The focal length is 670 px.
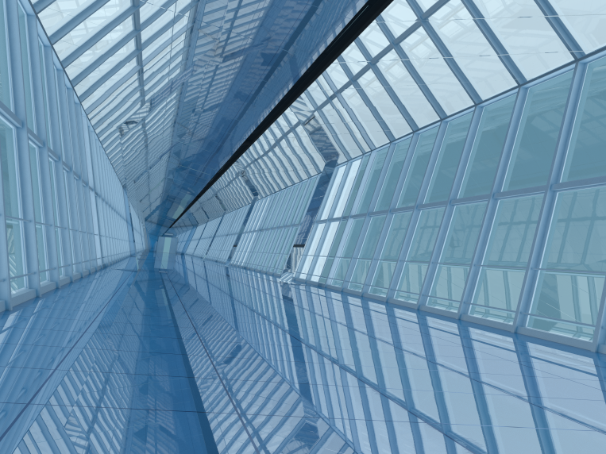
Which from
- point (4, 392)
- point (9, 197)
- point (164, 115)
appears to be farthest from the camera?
point (9, 197)

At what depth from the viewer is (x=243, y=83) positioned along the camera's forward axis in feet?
40.0

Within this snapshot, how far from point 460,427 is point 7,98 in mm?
21043

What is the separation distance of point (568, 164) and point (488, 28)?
33.1m

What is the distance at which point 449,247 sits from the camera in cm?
3451

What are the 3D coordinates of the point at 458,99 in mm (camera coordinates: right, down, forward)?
(3356, -2654, 14312)

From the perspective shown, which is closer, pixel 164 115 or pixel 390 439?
pixel 390 439

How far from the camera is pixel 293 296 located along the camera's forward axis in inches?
613

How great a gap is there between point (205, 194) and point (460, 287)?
1360cm

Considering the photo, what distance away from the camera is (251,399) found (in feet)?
13.8

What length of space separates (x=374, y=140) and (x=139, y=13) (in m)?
11.5

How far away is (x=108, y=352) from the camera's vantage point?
5.40m

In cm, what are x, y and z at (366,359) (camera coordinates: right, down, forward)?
(55, 108, 638)

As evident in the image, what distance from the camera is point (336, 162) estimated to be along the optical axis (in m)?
23.5

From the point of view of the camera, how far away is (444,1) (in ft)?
24.0

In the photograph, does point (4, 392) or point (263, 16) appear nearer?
point (4, 392)

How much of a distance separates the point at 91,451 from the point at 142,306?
6.72 metres

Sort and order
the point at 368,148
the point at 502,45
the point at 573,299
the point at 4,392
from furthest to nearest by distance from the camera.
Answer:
the point at 573,299, the point at 368,148, the point at 502,45, the point at 4,392

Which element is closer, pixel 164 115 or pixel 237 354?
pixel 237 354

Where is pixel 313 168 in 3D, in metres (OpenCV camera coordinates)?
(0.42, -2.34, 27.99)

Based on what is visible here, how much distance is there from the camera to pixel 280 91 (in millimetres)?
11996

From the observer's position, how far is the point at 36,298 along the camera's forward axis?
9.27 metres

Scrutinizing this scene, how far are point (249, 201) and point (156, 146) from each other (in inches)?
1064
